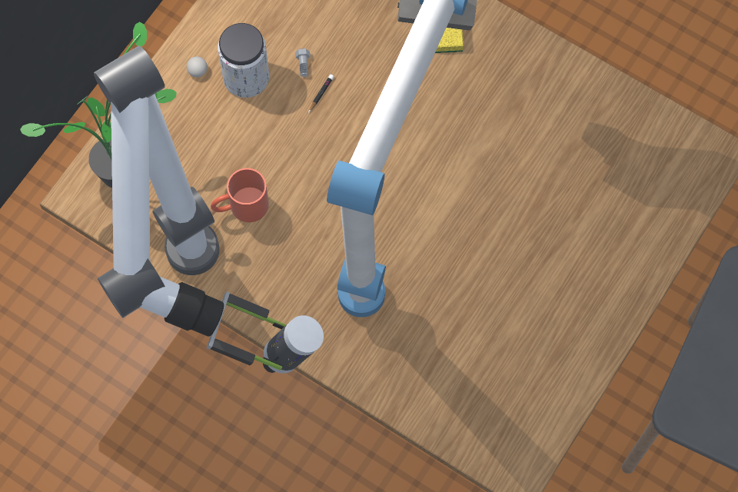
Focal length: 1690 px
Estimate the camera's range to the ball seen at 197,66.

Roughly 10.7 feet

How far away does the bottle seen at 294,344 sit from the point where this was shot?

Roughly 8.8 feet

The jar seen at 244,60 or the spot at pixel 133,227: which one is nearer the camera?

The spot at pixel 133,227

What's the camera's distance to the spot at pixel 402,178?

Roughly 10.5 feet

Which is the more faraway one, the spot at pixel 315,443 or the spot at pixel 94,164?

The spot at pixel 315,443

Estimate the true distance between the spot at pixel 101,220 and the jar seen at 244,60.

Roughly 1.3 feet

How far is the mug seen at 245,196 from me, looking through this camera?

Roughly 10.5 feet

